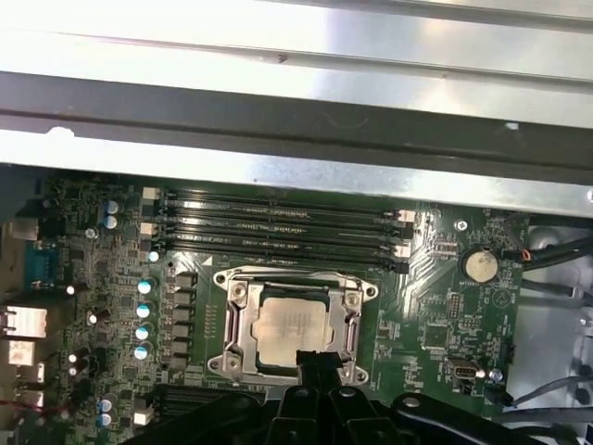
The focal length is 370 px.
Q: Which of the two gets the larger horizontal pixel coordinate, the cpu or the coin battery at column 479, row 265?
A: The coin battery.
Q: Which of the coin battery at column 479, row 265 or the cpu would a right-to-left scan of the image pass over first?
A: The coin battery.
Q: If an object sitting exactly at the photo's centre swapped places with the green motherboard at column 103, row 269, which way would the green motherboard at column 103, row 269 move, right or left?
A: Right.
